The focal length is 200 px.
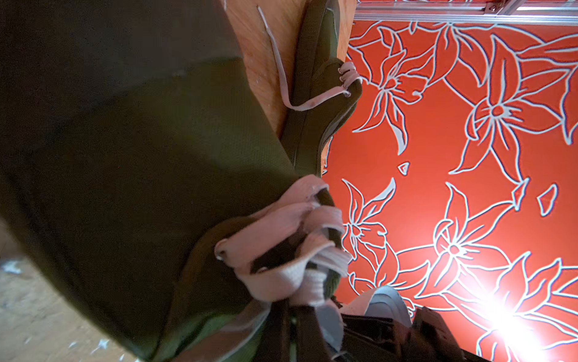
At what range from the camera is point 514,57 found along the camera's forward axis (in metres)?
0.548

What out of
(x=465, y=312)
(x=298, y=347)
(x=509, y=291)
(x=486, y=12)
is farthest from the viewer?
(x=465, y=312)

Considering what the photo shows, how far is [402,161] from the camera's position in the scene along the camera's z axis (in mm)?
674

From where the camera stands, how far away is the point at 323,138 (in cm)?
26.0

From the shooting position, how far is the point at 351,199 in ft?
2.450

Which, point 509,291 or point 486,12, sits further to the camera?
point 509,291

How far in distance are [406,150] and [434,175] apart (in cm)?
11.2

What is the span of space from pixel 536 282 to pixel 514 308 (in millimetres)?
95

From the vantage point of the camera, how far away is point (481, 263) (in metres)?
0.626

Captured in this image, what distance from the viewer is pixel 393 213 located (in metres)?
0.701

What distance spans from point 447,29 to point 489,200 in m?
0.494

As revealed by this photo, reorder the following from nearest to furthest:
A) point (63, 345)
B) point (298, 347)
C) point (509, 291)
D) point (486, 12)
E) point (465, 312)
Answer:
point (298, 347) → point (63, 345) → point (486, 12) → point (509, 291) → point (465, 312)

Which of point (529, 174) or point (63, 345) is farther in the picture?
point (529, 174)

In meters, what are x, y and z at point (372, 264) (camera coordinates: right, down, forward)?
(0.305, 0.282, 0.746)

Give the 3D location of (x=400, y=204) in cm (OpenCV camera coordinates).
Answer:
(37.8, 7.4, 69.0)

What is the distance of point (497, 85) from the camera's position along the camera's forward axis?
568mm

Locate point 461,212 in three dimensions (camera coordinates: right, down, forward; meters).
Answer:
(0.536, 0.090, 0.631)

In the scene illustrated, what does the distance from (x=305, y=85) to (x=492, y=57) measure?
0.670m

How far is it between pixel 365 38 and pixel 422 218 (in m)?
0.592

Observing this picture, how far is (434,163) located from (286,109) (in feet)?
1.916

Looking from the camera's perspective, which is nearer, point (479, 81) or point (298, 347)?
point (298, 347)

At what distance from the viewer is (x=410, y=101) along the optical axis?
64.8cm

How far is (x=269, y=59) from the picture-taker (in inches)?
8.79
